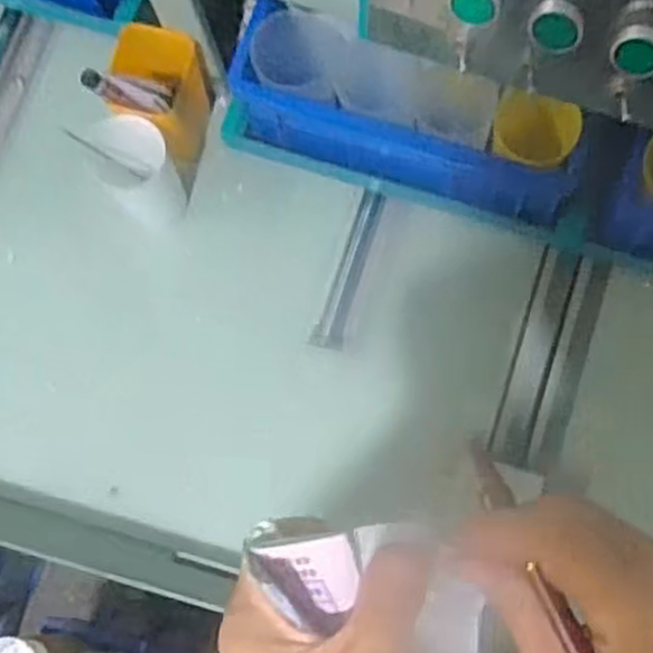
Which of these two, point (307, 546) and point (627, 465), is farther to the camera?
point (627, 465)

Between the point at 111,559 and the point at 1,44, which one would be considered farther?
the point at 1,44

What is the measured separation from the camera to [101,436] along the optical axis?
2.429ft

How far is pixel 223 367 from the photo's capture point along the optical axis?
0.743 m

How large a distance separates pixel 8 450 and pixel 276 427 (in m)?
0.230

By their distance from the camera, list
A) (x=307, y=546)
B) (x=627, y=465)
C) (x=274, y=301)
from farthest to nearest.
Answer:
1. (x=274, y=301)
2. (x=627, y=465)
3. (x=307, y=546)

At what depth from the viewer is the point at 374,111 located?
66.4cm

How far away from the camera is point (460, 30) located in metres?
0.452

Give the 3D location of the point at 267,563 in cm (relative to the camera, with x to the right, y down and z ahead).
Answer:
(-2.1, 8.4, 28.8)

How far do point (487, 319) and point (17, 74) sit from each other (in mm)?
478

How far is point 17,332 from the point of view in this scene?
766 mm

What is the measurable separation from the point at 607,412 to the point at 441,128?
28.0 cm

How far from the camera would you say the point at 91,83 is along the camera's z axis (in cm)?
67.2

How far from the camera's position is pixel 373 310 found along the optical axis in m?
0.732

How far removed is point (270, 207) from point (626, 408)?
365mm

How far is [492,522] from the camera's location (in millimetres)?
269

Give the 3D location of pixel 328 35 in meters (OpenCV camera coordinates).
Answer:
(0.004, -0.220, 0.638)

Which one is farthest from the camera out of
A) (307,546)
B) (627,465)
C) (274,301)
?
(274,301)

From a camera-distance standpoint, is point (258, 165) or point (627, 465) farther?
point (258, 165)

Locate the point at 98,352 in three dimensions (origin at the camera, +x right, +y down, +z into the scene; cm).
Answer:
(-20.1, 2.4, 75.9)

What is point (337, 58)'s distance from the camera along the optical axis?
64.6cm

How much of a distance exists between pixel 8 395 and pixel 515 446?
44.6 centimetres

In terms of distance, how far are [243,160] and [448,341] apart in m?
0.247
